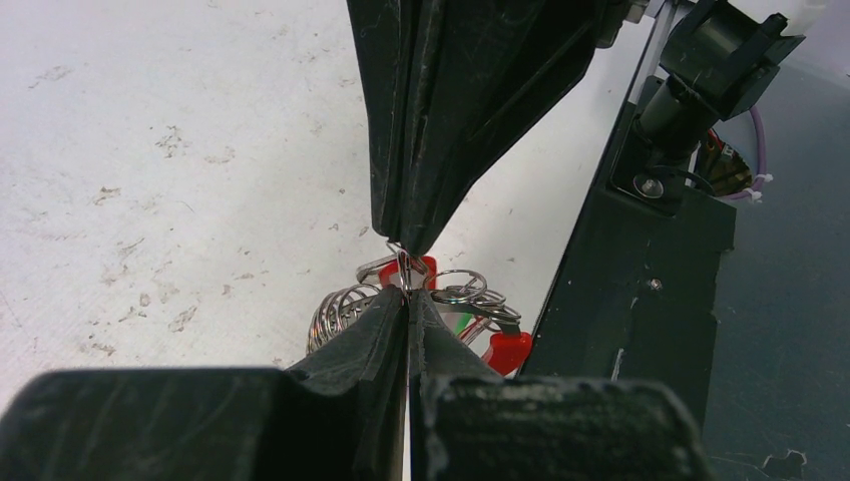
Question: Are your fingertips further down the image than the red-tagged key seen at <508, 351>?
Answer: No.

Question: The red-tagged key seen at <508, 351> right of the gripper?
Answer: Yes.

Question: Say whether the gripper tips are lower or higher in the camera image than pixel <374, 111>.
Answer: Lower.

